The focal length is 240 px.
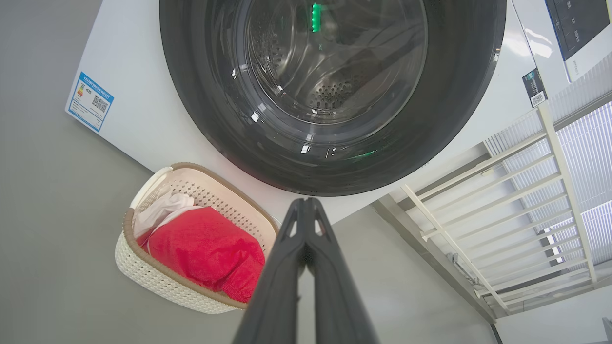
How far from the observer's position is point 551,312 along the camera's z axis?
7.161ft

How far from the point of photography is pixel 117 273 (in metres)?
0.413

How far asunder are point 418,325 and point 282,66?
1420mm

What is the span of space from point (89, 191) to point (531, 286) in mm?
3399

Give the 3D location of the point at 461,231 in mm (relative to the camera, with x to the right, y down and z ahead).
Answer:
(1333, 513, 1973)

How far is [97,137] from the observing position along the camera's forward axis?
0.531 meters

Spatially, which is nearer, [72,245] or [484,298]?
[72,245]

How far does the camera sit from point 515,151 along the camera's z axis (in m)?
1.511

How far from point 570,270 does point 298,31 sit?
3.246m

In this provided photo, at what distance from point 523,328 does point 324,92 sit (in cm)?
338.9

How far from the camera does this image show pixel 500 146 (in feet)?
5.035

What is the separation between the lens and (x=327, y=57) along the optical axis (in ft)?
1.432

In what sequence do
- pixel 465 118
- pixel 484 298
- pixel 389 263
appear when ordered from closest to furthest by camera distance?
pixel 465 118 < pixel 389 263 < pixel 484 298

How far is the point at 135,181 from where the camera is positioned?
538 mm

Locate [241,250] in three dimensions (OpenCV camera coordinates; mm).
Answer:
(-136, 169, 496)

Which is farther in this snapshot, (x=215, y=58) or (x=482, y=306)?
(x=482, y=306)

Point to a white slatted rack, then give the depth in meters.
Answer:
(520, 200), 1.750 meters

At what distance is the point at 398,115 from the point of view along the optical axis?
0.419 meters
